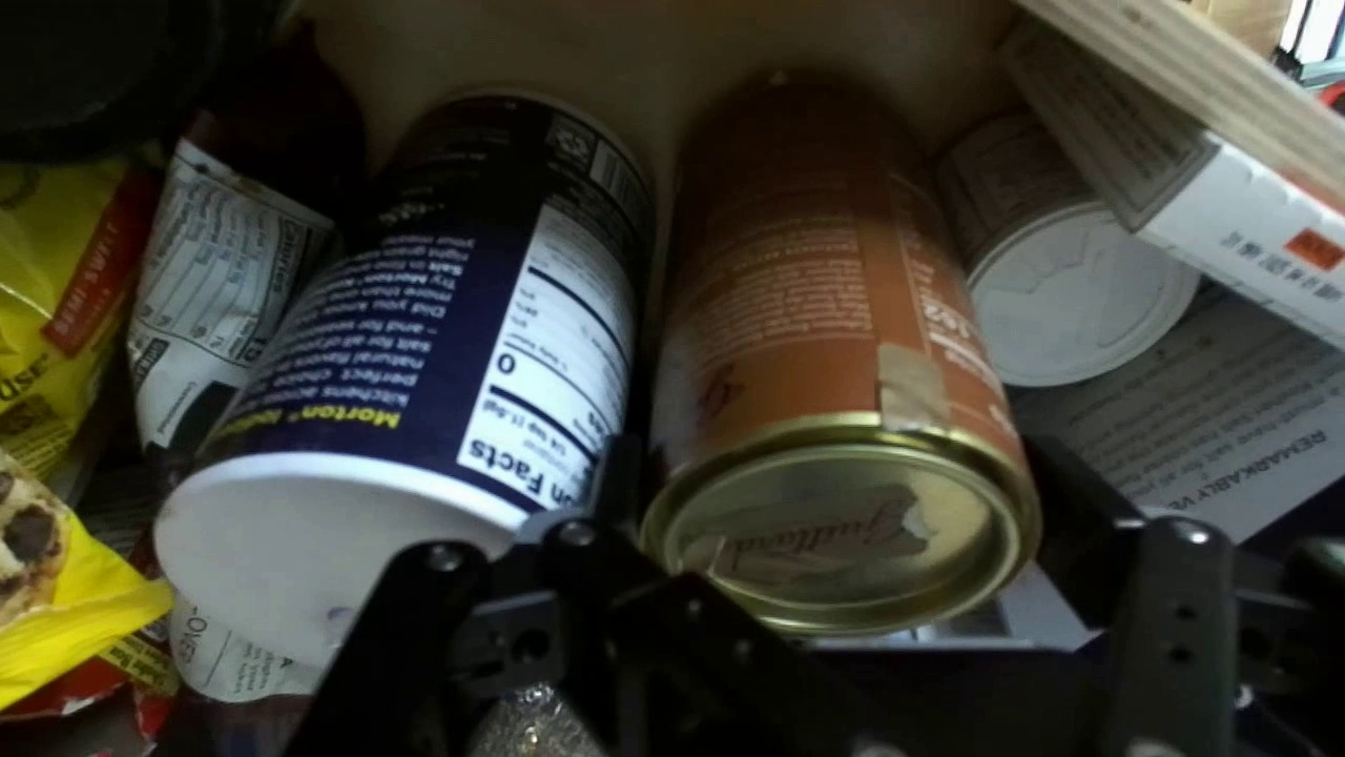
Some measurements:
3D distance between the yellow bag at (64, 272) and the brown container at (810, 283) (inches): 6
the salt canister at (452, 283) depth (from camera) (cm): 16
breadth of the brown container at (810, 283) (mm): 69
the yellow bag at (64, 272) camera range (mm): 157
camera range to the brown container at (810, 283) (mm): 150
